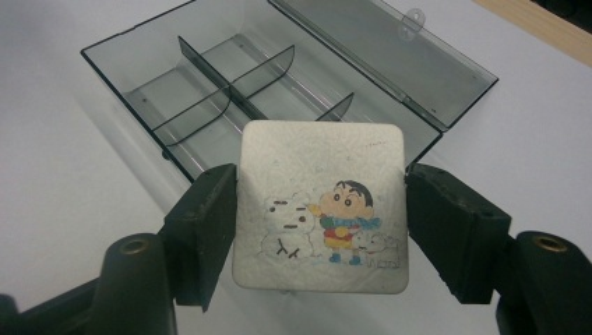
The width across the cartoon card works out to 52 millimeters.
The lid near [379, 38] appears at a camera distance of 269 millimeters.
